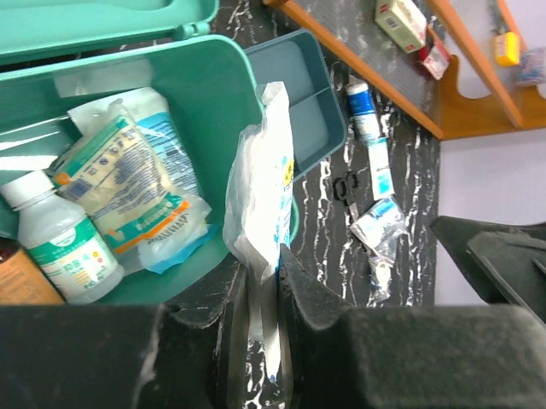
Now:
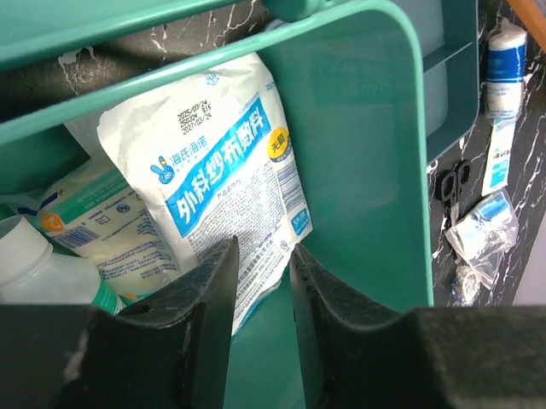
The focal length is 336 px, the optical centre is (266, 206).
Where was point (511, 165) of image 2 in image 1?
[393, 179]
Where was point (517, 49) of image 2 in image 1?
[363, 93]
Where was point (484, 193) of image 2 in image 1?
[376, 198]
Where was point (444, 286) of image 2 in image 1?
[363, 276]
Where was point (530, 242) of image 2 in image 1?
[432, 245]
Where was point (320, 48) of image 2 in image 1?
[207, 67]
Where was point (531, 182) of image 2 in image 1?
[416, 194]
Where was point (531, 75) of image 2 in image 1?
[388, 115]
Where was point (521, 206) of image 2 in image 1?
[414, 213]
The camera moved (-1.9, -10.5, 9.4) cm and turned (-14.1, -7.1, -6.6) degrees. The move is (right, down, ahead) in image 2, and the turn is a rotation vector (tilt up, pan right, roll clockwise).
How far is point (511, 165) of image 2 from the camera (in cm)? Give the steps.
Same point in image 1: (393, 179)
Lens distortion: small
With the camera's turn undone = (393, 179) rotated by (14.1, 7.1, 6.6) degrees = (459, 108)
Parallax in y = 108 - 165 = -57 px
Pixels from centre = 108 - 206 = -98 px
Depth = (focal length * move down - pixels from centre * move ahead) / parallax = (336 * (-10.5) - (-98) * 9.4) / (-57) = (-3528 - (-921.2)) / (-57) = -2606.8 / (-57) = 45.7 cm
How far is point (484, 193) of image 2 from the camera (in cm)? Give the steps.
Same point in image 1: (376, 198)
Lens distortion: small
With the camera's turn undone = (376, 198) rotated by (14.1, 7.1, 6.6) degrees = (434, 127)
Parallax in y = 127 - 193 = -66 px
Pixels from centre = 127 - 206 = -79 px
Depth = (focal length * move down - pixels from centre * move ahead) / parallax = (336 * (-10.5) - (-79) * 9.4) / (-66) = (-3528 - (-742.6)) / (-66) = -2785.4 / (-66) = 42.2 cm
